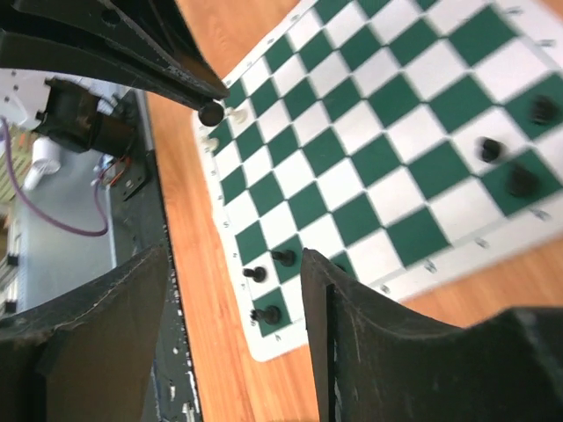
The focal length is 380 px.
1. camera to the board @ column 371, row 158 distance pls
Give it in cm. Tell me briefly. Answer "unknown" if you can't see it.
32.9 cm from the camera.
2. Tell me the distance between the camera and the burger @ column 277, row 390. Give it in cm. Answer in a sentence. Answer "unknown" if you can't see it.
unknown
